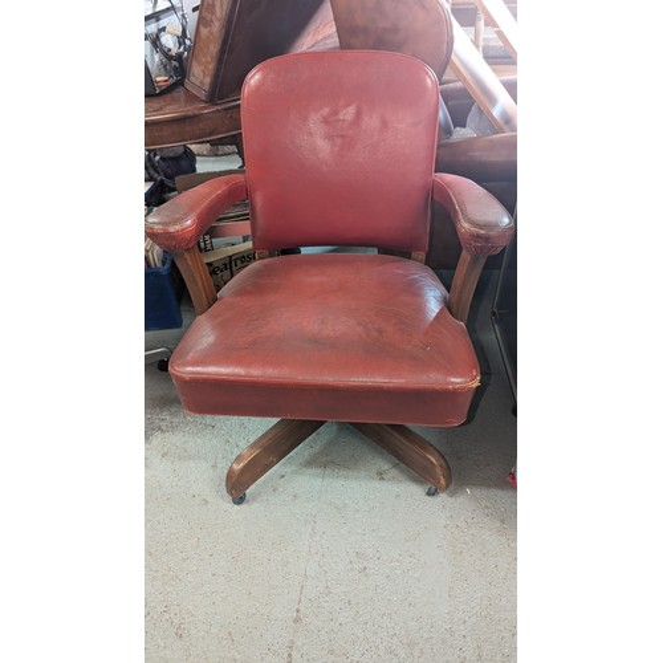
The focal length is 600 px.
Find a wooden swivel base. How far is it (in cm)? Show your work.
Pixel: (302, 430)
Edge pixels: (234, 462), (438, 451)
Apparent span = sqrt((438 - 234)**2 + (462 - 451)**2) = 204 px
True span ~ 42.1 cm
Depth = focal length * true span / apparent span = 600 * 42.1 / 204 = 123.8 cm
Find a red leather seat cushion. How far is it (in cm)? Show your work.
Pixel: (329, 344)
Edge pixels: (178, 346), (470, 344)
Apparent span = sqrt((470 - 178)**2 + (346 - 344)**2) = 292 px
True span ~ 49.1 cm
Depth = focal length * true span / apparent span = 600 * 49.1 / 292 = 100.9 cm
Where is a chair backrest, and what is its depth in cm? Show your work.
Pixel: (340, 149)
Edge pixels: (324, 244), (356, 51)
Apparent span = sqrt((356 - 324)**2 + (244 - 51)**2) = 196 px
True span ~ 39.5 cm
Depth = focal length * true span / apparent span = 600 * 39.5 / 196 = 120.9 cm
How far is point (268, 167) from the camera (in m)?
1.223
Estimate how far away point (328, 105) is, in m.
1.191
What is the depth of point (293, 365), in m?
0.971
